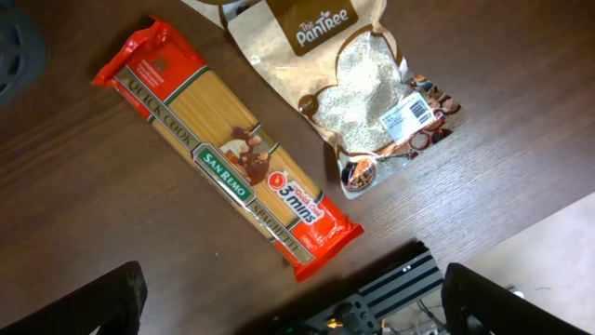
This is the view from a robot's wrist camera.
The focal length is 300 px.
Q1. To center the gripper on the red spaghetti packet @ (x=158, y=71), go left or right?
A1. Left

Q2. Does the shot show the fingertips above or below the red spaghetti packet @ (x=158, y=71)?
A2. Below

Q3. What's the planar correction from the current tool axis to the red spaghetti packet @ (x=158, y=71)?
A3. 131 millimeters to the left and 36 millimeters up

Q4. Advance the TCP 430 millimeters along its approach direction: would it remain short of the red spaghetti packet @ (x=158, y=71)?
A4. No

